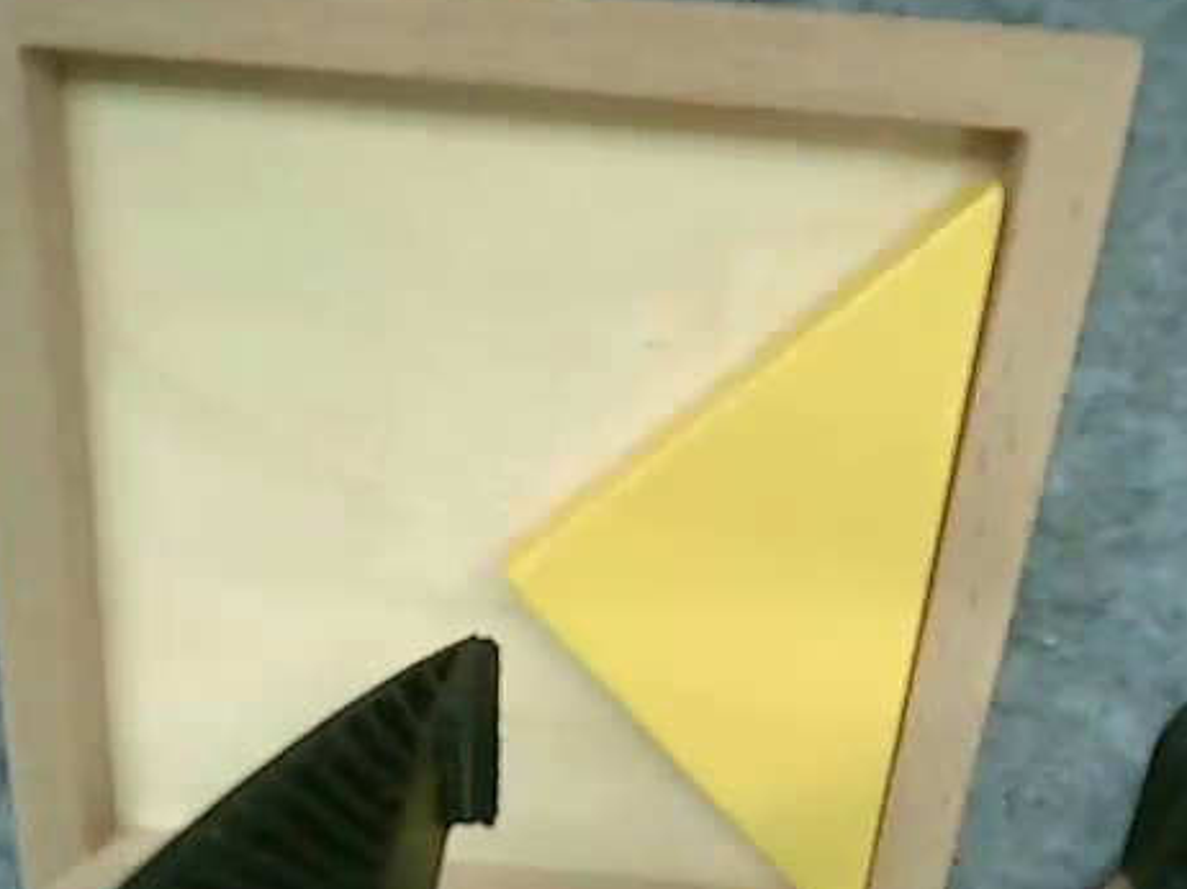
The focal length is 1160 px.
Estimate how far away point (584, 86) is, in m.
0.117
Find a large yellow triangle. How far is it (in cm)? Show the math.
Pixel: (795, 581)
Edge pixels: (578, 489), (932, 563)
Span in pixels = √((932 - 578)² + (563 - 489)²) = 362 px
Physical span ≈ 4.2 cm
Distance = focal length × physical span / span in pixels = 1160 × 4.2 / 362 = 13.5 cm
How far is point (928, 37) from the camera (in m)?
0.113
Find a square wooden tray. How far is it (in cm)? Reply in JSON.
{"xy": [499, 21], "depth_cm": 11.5}
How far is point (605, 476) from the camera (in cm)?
13.7
